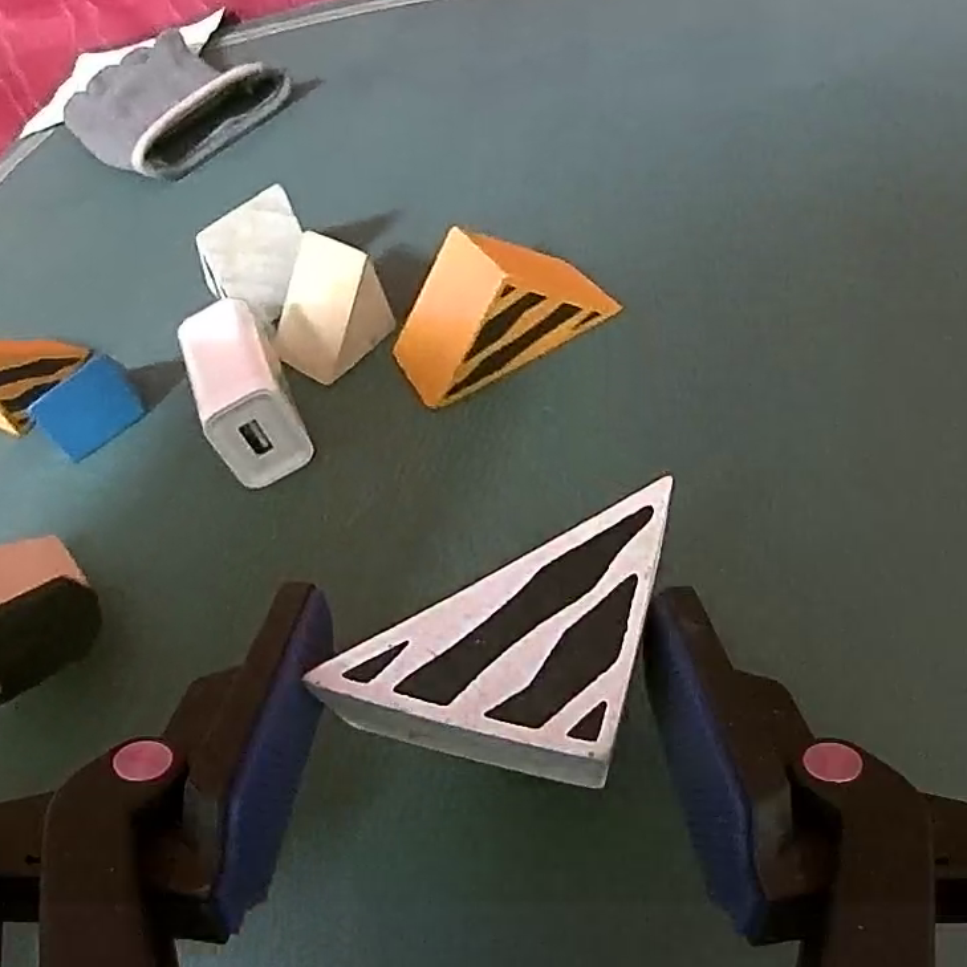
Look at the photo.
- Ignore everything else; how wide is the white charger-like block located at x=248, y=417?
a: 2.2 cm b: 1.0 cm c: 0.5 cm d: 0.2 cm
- a: 2.2 cm
